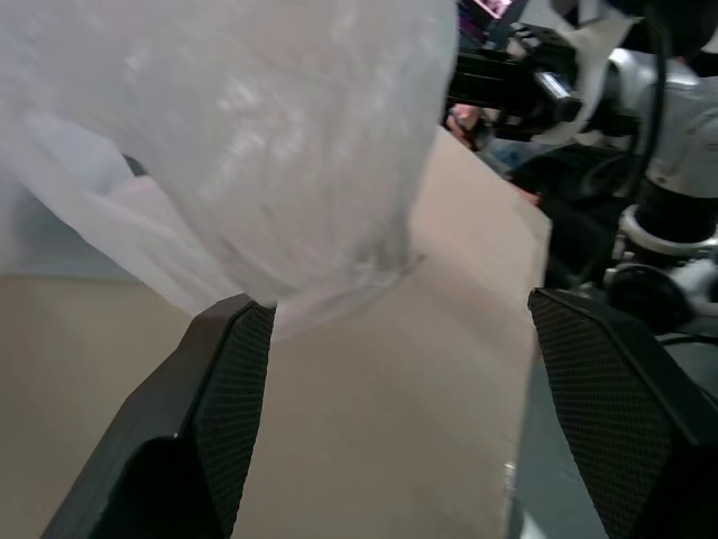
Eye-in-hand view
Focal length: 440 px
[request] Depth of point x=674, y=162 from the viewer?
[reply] About 283 millimeters
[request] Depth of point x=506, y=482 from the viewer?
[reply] About 256 millimeters
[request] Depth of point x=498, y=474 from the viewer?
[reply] About 256 millimeters
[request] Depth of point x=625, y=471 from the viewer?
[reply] About 65 millimeters
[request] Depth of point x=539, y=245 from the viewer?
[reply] About 526 millimeters
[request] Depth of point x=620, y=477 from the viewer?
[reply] About 66 millimeters
